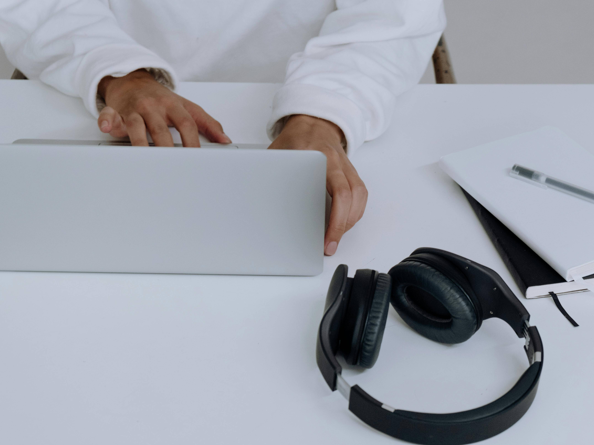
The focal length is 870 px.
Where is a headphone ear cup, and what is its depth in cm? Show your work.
Location: (375, 323)
Opposite edges: (365, 367), (386, 274)
Span in pixels = sqrt((386 - 365)**2 + (367 - 274)**2) = 95 px
Actual span ~ 7.3 cm
Distance from the camera = focal length * actual span / span in pixels = 870 * 7.3 / 95 = 66.9 cm
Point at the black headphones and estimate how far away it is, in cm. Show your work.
Location: (435, 317)
Opposite edges: (327, 297), (536, 386)
Span in pixels = sqrt((536 - 327)**2 + (386 - 297)**2) = 227 px
Actual span ~ 17.4 cm
Distance from the camera = focal length * actual span / span in pixels = 870 * 17.4 / 227 = 66.7 cm
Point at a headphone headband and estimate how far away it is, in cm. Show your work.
Location: (427, 421)
Opposite edges: (317, 363), (541, 370)
Span in pixels = sqrt((541 - 317)**2 + (370 - 363)**2) = 224 px
Actual span ~ 16.3 cm
Distance from the camera = focal length * actual span / span in pixels = 870 * 16.3 / 224 = 63.3 cm
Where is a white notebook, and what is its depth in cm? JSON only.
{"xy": [558, 211], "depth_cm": 81.5}
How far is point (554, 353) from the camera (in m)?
0.70
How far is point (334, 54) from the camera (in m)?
0.98
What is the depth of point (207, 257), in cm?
75.4
